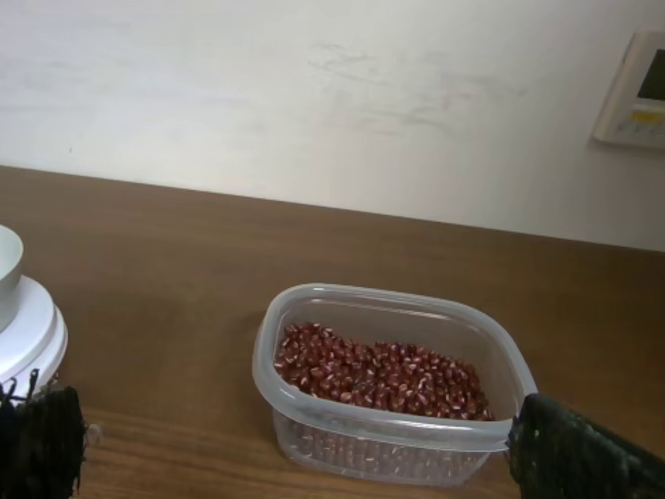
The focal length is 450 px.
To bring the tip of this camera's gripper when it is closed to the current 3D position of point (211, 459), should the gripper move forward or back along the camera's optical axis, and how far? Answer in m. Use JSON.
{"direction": "forward", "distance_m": 0.175}

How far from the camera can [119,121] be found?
583mm

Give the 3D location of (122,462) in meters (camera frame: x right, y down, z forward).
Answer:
(-0.125, 0.126, 0.258)

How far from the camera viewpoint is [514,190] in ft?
2.05

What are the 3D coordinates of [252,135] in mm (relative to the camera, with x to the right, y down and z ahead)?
(-106, -152, 592)

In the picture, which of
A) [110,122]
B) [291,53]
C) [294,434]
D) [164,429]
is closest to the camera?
[294,434]

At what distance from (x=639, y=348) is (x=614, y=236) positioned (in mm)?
263

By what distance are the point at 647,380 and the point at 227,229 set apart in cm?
44.2

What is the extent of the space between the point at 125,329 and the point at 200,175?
12.29 inches

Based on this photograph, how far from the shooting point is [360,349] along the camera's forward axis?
31.1 centimetres

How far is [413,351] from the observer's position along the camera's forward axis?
323 millimetres

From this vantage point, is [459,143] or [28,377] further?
[459,143]

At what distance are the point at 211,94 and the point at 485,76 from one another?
342 mm

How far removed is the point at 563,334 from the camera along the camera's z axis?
444mm

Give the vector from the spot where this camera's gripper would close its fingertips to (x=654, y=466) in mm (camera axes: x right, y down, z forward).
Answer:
(52, -4, -29)

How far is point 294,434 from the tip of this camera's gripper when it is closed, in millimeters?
174

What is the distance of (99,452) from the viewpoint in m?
0.26

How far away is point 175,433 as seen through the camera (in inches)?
11.04

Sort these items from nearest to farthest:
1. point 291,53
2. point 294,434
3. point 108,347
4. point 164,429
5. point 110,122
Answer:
point 294,434
point 164,429
point 108,347
point 291,53
point 110,122

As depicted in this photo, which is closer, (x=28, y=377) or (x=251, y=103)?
(x=28, y=377)

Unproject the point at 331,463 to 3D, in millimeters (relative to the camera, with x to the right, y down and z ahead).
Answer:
(-1, 126, 265)

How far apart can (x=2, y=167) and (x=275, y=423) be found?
59.6 cm

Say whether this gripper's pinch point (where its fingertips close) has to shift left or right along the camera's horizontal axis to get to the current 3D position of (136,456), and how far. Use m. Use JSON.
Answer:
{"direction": "left", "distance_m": 0.112}

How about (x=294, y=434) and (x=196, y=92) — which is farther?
(x=196, y=92)

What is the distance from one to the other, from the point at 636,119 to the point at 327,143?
0.38 metres

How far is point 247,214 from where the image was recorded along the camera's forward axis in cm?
58.1

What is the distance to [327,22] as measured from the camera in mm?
531
